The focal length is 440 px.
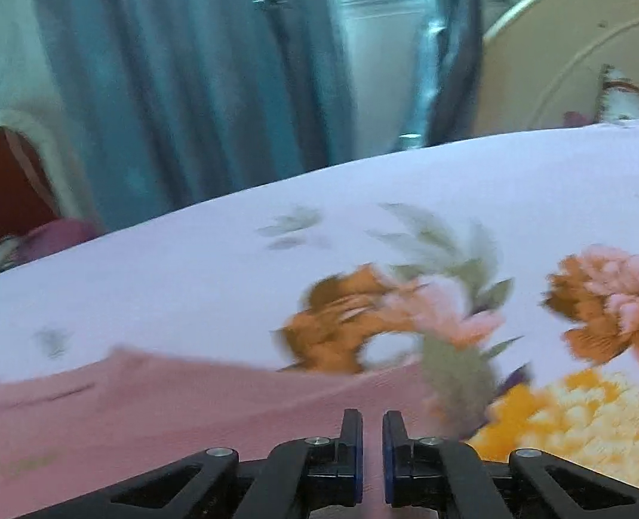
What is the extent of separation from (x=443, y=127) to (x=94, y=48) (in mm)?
1004

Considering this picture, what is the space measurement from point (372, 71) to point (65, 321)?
1073mm

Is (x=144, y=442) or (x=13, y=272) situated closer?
(x=144, y=442)

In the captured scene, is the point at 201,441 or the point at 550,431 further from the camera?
the point at 201,441

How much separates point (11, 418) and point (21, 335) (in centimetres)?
11.9

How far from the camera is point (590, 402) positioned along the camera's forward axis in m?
0.173

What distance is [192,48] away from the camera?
43.05 inches

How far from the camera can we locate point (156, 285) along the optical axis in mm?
346

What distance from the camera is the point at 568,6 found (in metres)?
0.993

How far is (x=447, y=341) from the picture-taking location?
0.758ft

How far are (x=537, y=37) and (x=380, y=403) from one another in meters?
1.257

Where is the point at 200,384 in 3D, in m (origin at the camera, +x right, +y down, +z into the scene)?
(-0.068, 0.069, 0.238)

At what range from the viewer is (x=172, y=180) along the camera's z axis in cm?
126.6

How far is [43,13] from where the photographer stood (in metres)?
0.974

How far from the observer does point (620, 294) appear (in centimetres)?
22.3

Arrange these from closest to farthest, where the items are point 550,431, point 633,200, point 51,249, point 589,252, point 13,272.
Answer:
point 550,431
point 589,252
point 633,200
point 13,272
point 51,249

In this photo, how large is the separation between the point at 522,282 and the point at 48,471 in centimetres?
30.5

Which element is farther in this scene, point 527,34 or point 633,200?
point 527,34

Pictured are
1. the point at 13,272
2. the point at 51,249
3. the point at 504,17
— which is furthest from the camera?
the point at 51,249

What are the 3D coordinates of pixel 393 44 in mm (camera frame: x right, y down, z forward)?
(192, -616, 1151)

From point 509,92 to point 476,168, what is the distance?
0.933 meters

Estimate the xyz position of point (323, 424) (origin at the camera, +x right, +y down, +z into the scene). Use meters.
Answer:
(0.001, 0.075, 0.194)

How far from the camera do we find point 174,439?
0.676ft
